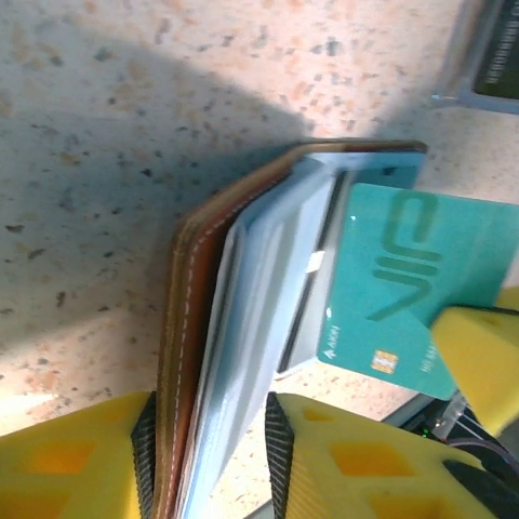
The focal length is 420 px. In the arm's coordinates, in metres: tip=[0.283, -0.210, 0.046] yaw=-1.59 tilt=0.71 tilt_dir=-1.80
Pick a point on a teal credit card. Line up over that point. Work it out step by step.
Teal credit card: at (413, 270)
Going straight down, the gripper lands at: (205, 405)
Error right in the image ≈ 0.095 m
Error up in the image ≈ -0.008 m, ignoring height (the point only appears above the landing spot because of the viewpoint)
Image right, in the arm's axes = (cos(yaw), sin(yaw)) = (cos(-1.59), sin(-1.59)) = (-0.019, -1.000)
Image up, in the arm's axes = (-sin(yaw), cos(yaw)) = (1.000, -0.019)
Move = error right × image right + error up × image up = 0.095 × (-0.019, -1.000) + (-0.008) × (1.000, -0.019) = (-0.010, -0.095) m
Target = tip + move = (0.283, -0.210) + (-0.010, -0.095) = (0.273, -0.305) m
Length of the move = √((-0.010)² + (-0.095)²) = 0.096 m
Already lined up (within 0.02 m)? 0.096 ≥ 0.02, so no
